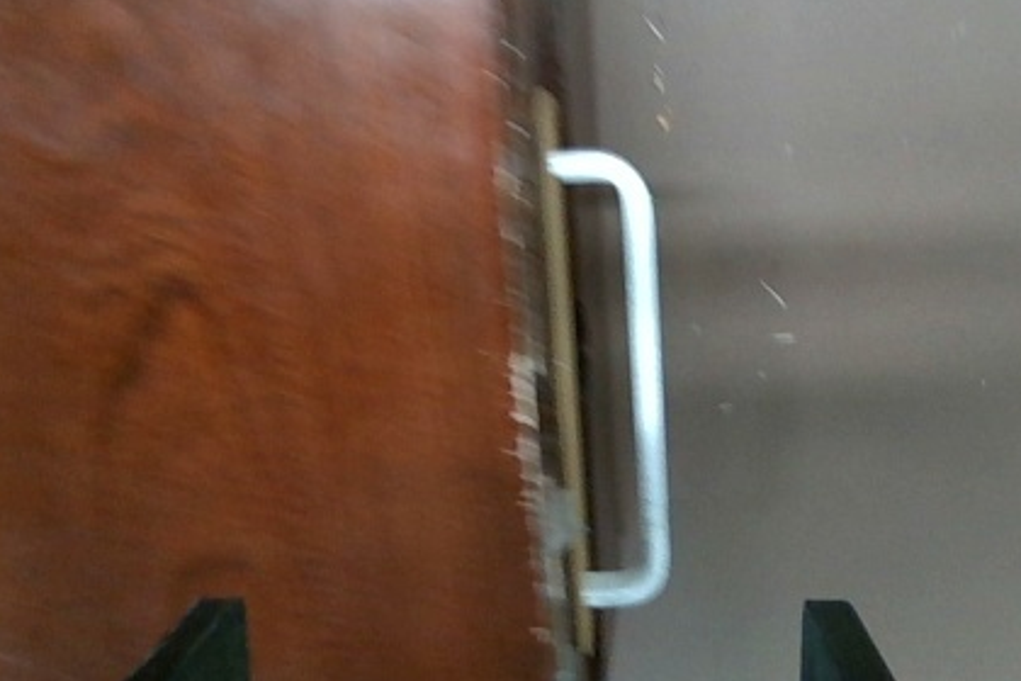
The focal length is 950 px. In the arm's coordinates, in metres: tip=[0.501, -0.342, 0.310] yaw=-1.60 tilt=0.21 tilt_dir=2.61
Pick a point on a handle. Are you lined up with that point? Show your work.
Handle: at (572, 166)
Where the gripper would land: (626, 222)
Error right in the image ≈ -0.009 m
Error up in the image ≈ 0.054 m
Image right, in the arm's axes = (cos(yaw), sin(yaw)) = (cos(-1.60), sin(-1.60)) = (-0.029, -1.000)
Image up, in the arm's axes = (-sin(yaw), cos(yaw)) = (1.000, -0.029)
Move = error right * image right + error up * image up = -0.009 * (-0.029, -1.000) + 0.054 * (1.000, -0.029) = (0.054, 0.007) m
Target = tip + move = (0.501, -0.342) + (0.054, 0.007) = (0.555, -0.335) m
Distance to move = sqrt(0.054^2 + 0.007^2) = 0.054 m
Lined up (within 0.02 m)? 0.054 >= 0.02, so no
